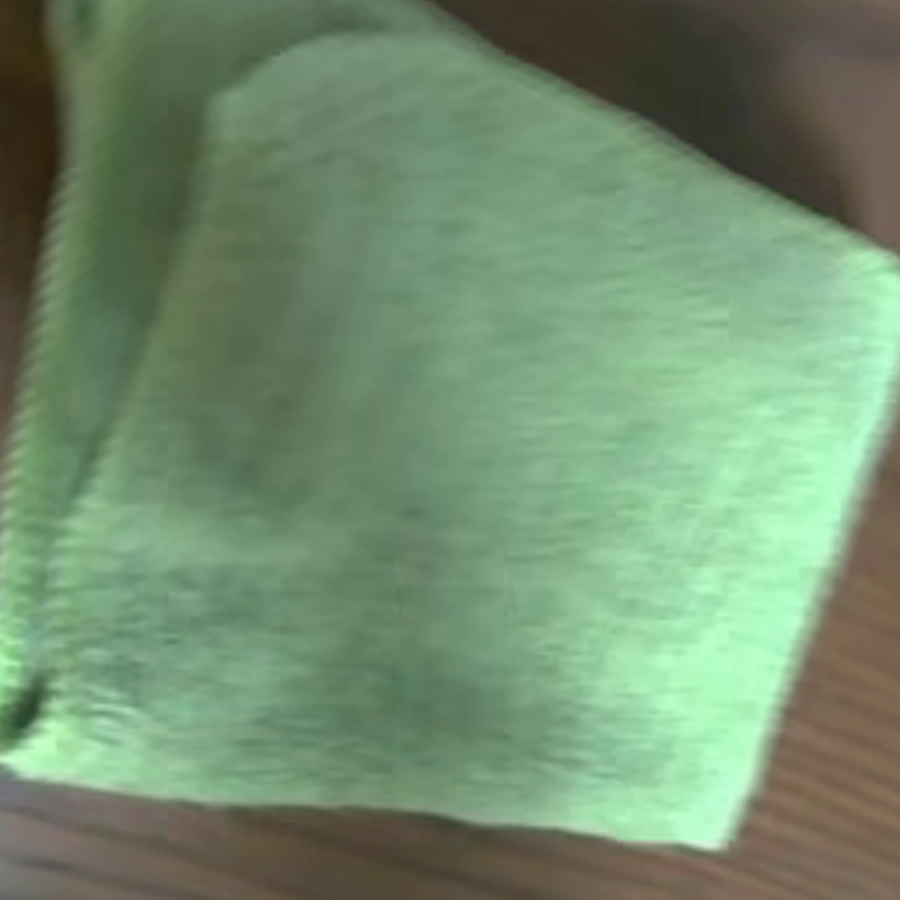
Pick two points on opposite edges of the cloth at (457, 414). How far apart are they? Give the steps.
Real size ≈ 12.1 cm
Edges: (415, 810), (497, 55)
Apparent size = √((497 - 415)² + (810 - 55)²) = 759 px
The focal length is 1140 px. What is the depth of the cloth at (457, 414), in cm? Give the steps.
Distance from the camera = focal length · real size / apparent size = 1140 · 12.1 / 759 = 18.2 cm
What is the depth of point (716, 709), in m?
0.219
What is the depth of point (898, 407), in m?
0.255
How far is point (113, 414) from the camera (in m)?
0.155
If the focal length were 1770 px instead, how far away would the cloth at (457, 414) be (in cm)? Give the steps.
Distance from the camera = focal length · real size / apparent size = 1770 · 12.1 / 759 = 28.2 cm
